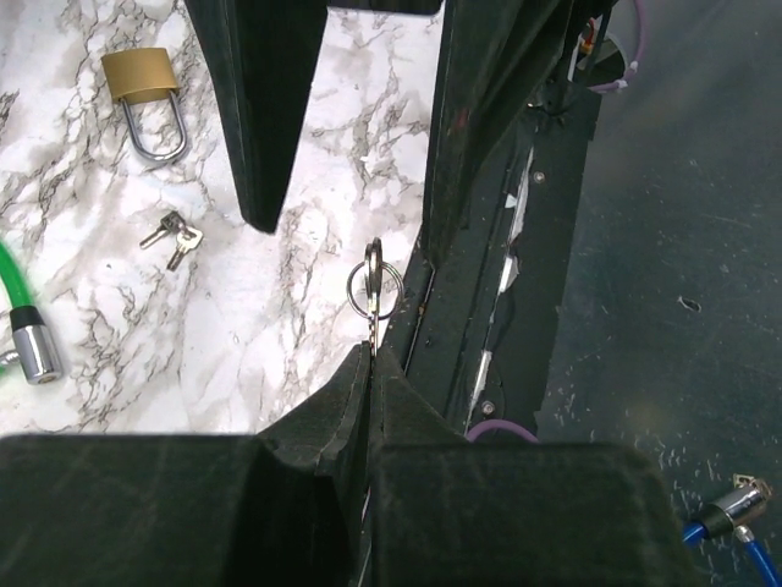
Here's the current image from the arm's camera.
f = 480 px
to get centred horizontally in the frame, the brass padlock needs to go right.
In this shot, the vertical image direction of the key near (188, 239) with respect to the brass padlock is down.
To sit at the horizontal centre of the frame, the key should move right.
